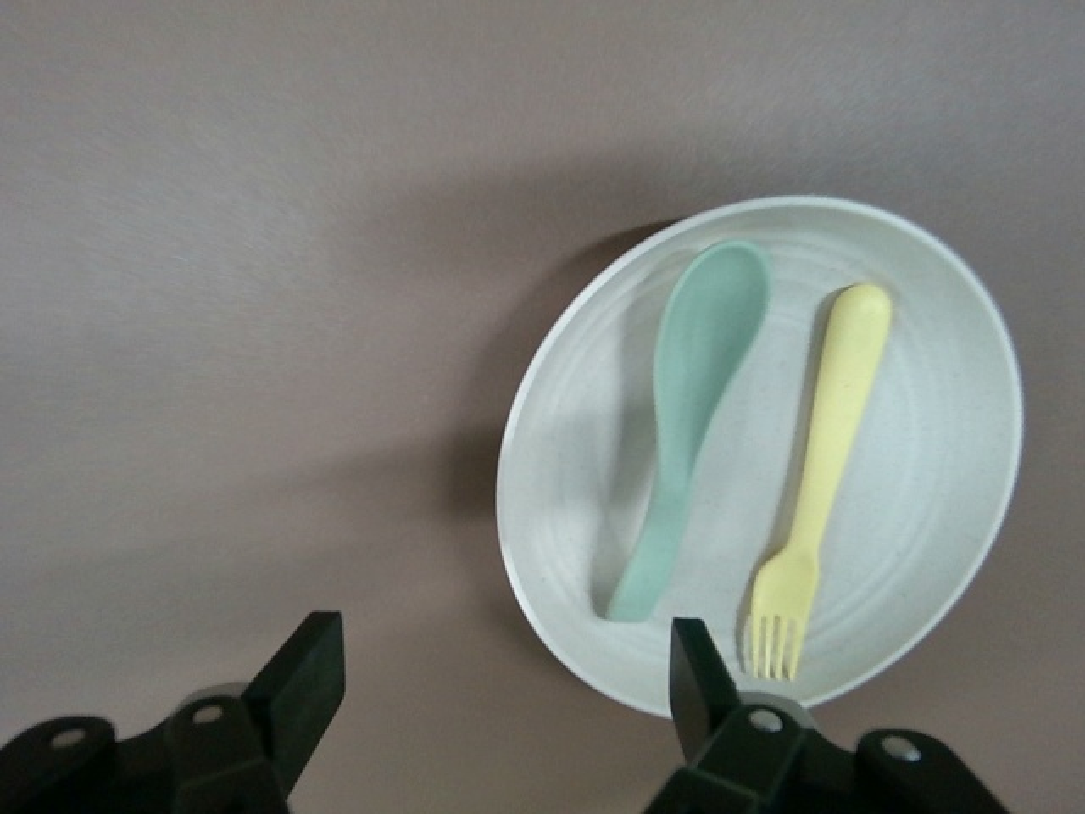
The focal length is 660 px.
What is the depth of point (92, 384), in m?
0.214
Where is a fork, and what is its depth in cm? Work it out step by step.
Pixel: (785, 585)
Opposite edges: (762, 675), (867, 284)
Size in the image = √((867 - 762)² + (675 - 284)²) = 405 px
True size ≈ 16.3 cm
Distance = focal length · true size / size in the image = 660 · 16.3 / 405 = 26.6 cm
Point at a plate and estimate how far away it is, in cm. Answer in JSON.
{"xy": [936, 453], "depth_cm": 26.7}
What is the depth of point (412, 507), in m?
0.243
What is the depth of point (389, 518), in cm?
24.2
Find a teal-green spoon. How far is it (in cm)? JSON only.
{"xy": [717, 304], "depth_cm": 22.3}
